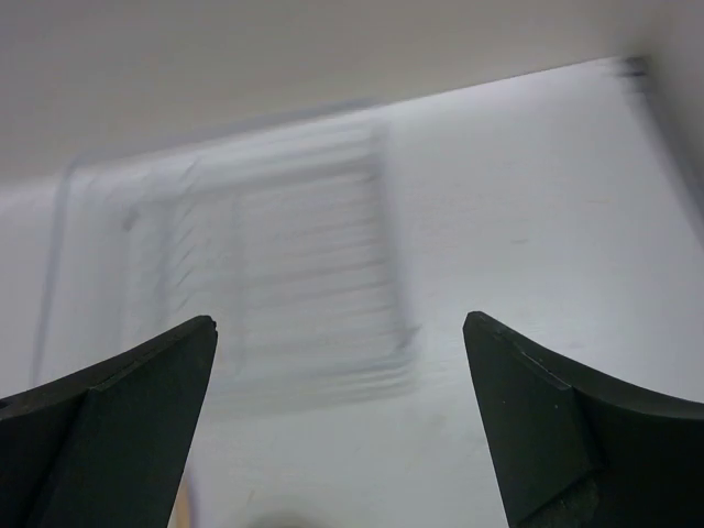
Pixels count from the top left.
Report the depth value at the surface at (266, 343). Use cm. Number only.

52.0

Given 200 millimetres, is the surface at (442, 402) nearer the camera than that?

No.

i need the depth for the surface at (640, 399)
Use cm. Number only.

7.3

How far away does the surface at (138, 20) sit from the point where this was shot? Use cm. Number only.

47.9

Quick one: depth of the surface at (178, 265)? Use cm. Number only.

57.2

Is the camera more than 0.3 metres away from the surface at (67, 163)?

Yes.

